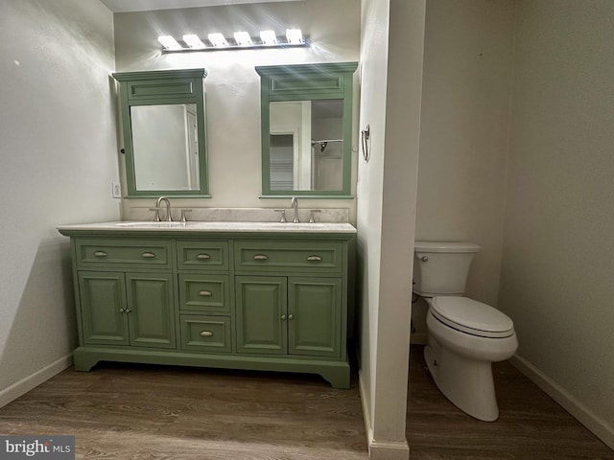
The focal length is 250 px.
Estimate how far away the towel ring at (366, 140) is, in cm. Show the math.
Endpoints: (367, 124), (368, 161)
Real span: about 19.2 cm
Span in the image = sqrt((368 - 367)^2 + (161 - 124)^2) = 37 px
Distance from the camera = focal length * real span / span in the image = 250 * 19.2 / 37 = 129.7 cm
